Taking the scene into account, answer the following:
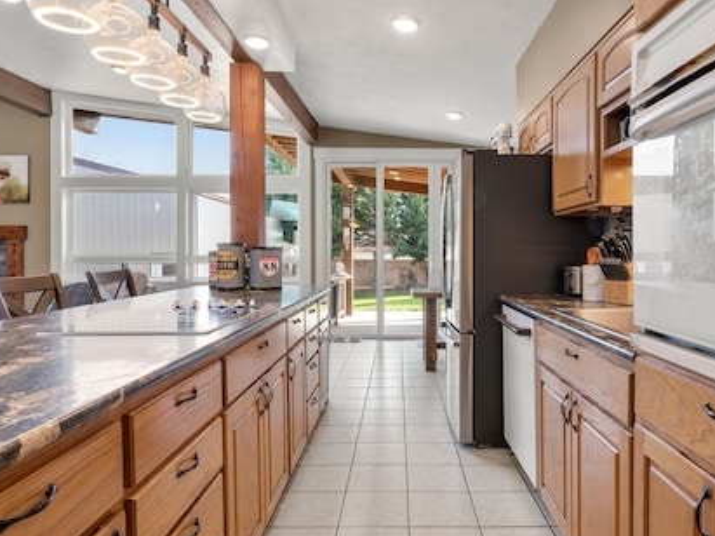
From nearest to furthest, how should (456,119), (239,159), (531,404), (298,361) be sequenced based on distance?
(531,404)
(298,361)
(239,159)
(456,119)

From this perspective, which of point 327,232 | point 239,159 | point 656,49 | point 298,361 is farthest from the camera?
point 327,232

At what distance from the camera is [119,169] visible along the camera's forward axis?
654 centimetres

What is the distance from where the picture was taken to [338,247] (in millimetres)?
6399

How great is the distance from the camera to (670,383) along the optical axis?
3.05 ft

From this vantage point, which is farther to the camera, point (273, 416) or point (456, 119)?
point (456, 119)

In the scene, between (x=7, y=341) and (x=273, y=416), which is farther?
(x=273, y=416)

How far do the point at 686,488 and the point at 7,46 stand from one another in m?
6.15

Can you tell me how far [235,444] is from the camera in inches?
58.1

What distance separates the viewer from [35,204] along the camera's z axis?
6.54 metres

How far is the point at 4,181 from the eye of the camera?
653 cm

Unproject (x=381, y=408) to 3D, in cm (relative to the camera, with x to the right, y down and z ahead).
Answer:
(19, 98, 340)

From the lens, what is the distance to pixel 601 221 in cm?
254

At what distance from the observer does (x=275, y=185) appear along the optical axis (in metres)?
6.40

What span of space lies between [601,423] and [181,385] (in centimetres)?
110

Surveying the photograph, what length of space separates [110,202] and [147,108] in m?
1.26

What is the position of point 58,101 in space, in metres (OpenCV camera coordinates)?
(-3.59, -2.03, 6.46)

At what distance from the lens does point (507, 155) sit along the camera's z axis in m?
2.55

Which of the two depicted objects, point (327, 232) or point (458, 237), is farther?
point (327, 232)

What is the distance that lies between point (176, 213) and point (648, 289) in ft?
20.1

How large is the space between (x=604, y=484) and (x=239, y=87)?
331cm

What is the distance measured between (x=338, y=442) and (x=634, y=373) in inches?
79.0

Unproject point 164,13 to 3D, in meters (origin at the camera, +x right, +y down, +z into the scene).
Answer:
(-0.98, -1.32, 2.68)
